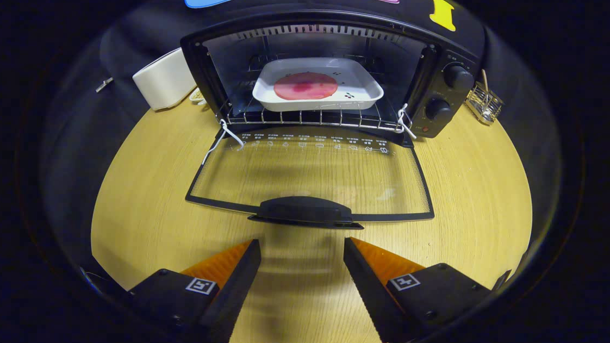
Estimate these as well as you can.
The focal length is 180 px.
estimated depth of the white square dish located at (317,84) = 196 mm
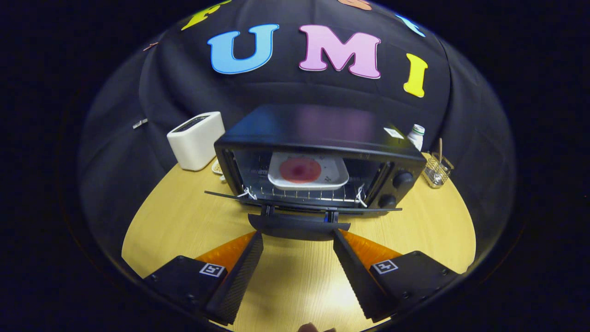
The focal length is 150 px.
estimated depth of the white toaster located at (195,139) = 368 mm
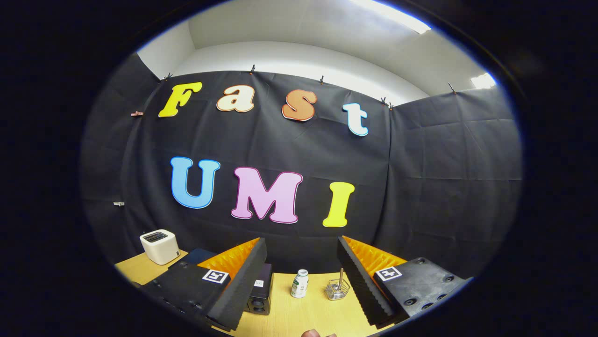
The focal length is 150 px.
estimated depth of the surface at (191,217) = 647 mm
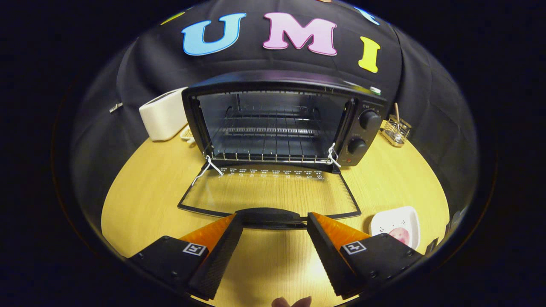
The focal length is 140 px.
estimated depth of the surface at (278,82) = 152 mm
